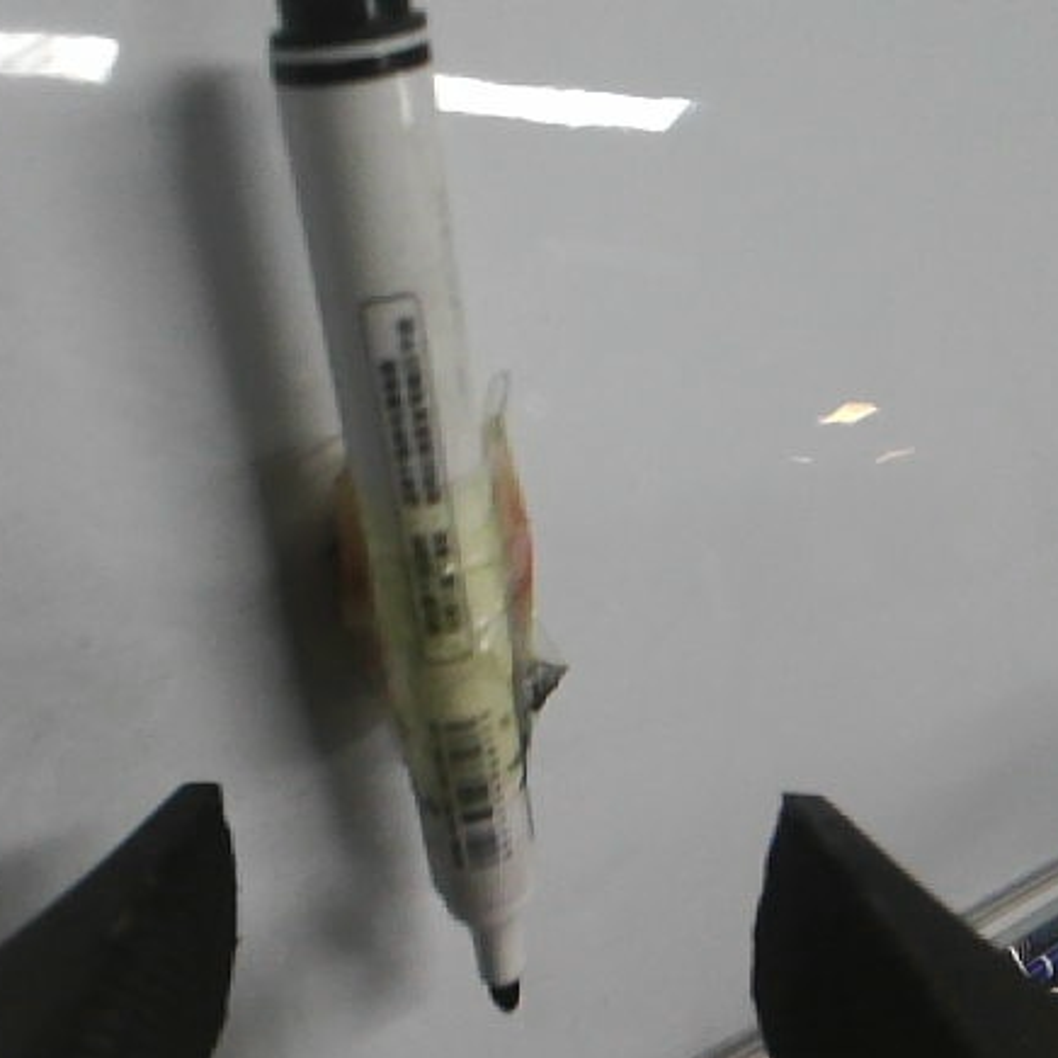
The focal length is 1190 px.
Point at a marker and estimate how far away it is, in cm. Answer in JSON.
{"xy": [348, 59], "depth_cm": 10.9}
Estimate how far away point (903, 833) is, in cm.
25.9
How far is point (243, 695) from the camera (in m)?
0.142
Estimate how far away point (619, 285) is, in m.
0.155
